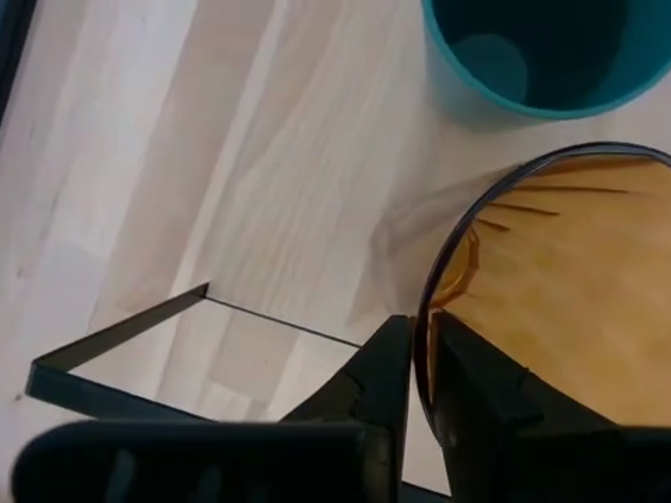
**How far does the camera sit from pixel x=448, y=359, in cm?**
8.3 cm or so.

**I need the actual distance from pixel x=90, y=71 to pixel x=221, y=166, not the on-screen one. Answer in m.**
Roughly 0.108 m.

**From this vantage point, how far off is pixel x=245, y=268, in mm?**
Roughly 275 mm.

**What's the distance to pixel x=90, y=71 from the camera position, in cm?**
About 32.0 cm from the camera.

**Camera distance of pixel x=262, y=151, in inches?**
About 10.5 in.

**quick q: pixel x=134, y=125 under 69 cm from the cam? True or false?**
true

